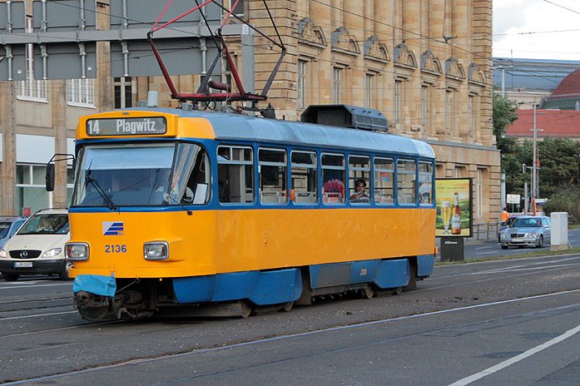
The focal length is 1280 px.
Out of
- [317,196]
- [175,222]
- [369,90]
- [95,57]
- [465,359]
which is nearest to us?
[465,359]

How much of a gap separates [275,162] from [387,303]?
4.25 m

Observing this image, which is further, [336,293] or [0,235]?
[0,235]

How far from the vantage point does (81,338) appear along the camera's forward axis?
15.9 metres

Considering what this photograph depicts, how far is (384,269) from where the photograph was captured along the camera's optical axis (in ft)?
77.1

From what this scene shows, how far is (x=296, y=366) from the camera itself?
12996 mm

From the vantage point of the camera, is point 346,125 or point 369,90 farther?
point 369,90

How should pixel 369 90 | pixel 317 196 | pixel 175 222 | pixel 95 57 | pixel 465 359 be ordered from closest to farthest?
pixel 465 359 < pixel 175 222 < pixel 317 196 < pixel 95 57 < pixel 369 90

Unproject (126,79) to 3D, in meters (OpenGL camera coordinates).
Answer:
(-7.63, 5.29, -59.45)

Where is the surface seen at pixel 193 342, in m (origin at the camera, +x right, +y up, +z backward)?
(-1.17, -1.80, -15.42)

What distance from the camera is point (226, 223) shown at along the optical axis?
17.8m

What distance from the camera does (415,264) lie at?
25032 millimetres

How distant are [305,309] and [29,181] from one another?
27.8 metres

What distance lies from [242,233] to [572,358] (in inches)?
232

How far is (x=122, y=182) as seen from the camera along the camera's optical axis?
1725cm

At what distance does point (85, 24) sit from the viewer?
31674 millimetres

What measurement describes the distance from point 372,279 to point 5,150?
2469 cm

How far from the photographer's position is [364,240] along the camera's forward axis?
22289 millimetres

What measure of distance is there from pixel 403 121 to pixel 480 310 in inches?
2100

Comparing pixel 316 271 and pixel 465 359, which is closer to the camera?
pixel 465 359

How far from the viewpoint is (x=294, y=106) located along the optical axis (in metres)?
57.8

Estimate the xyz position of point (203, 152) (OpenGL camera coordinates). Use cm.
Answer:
(-118, 55, -1740)

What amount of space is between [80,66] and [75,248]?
49.8 ft
